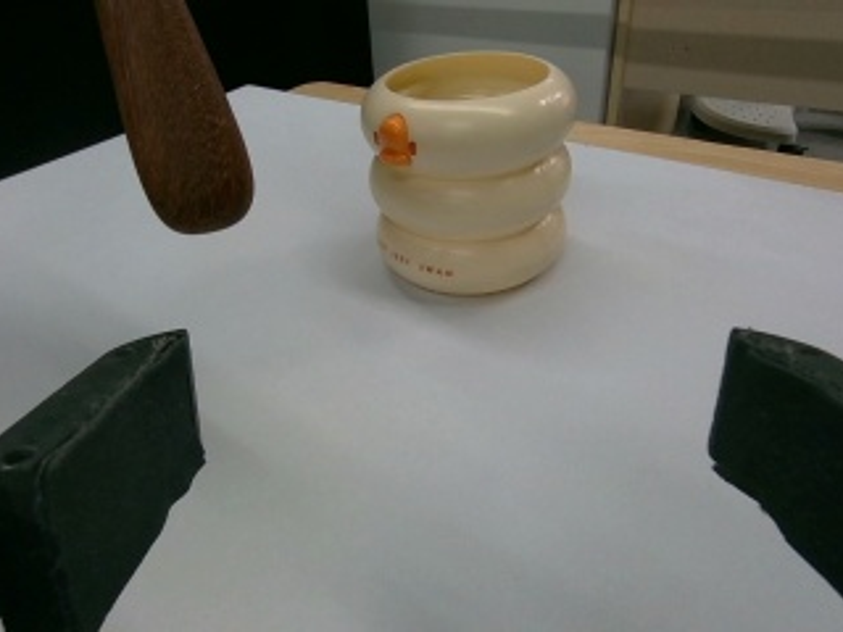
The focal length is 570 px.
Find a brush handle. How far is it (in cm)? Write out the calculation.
Position in the image: (175, 109)
Opposite edges: (124, 126), (224, 93)
Size in the image = sqrt((224 - 124)**2 + (126 - 93)**2) = 105 px
True size ~ 2.8 cm
Distance = focal length * true size / size in the image = 570 * 2.8 / 105 = 15.2 cm
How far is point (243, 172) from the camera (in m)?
0.163
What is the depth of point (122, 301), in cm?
32.7
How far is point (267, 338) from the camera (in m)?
0.288
